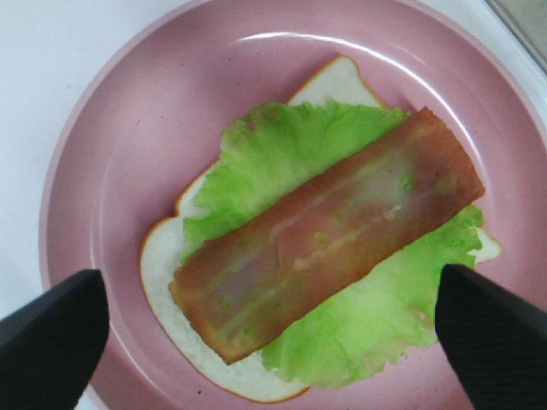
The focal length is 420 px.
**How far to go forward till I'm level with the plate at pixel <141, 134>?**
Roughly 8.4 cm ahead of the tips.

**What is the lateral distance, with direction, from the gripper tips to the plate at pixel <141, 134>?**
Just about 5.7 cm to the left.

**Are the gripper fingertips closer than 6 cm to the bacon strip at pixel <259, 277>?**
Yes.

